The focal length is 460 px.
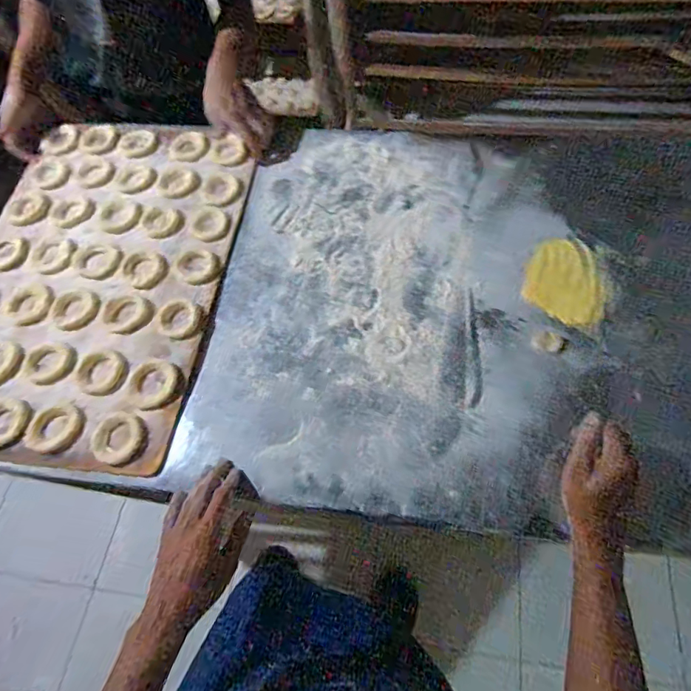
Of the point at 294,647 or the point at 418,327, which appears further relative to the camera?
the point at 418,327

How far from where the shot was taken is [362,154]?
76.9 cm

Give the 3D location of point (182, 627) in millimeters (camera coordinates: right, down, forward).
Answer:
(-156, 268, 487)

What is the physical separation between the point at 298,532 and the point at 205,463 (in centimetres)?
14.8

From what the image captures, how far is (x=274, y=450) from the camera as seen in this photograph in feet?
1.990

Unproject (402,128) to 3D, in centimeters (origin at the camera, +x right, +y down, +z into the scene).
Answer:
(10.4, -39.9, 78.8)

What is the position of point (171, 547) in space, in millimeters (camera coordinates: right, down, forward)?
(-183, 211, 528)

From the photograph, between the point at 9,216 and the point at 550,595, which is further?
the point at 9,216

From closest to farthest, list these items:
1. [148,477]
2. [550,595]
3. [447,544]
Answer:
[550,595] → [447,544] → [148,477]

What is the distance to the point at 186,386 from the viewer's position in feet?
2.129

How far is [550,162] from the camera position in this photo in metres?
0.690

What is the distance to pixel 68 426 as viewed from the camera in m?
0.646

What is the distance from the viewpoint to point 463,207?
2.309 ft

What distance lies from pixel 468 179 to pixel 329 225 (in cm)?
24.4

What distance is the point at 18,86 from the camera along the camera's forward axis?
795 millimetres

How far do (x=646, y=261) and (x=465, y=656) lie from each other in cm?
51.9

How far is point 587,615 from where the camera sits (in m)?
0.456

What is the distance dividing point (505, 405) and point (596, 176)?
378 millimetres

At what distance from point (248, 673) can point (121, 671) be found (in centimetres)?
11.4

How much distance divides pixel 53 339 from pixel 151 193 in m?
0.276

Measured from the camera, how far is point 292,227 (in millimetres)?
727

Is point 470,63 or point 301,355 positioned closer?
point 301,355

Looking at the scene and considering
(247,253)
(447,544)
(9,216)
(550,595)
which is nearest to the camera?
(550,595)
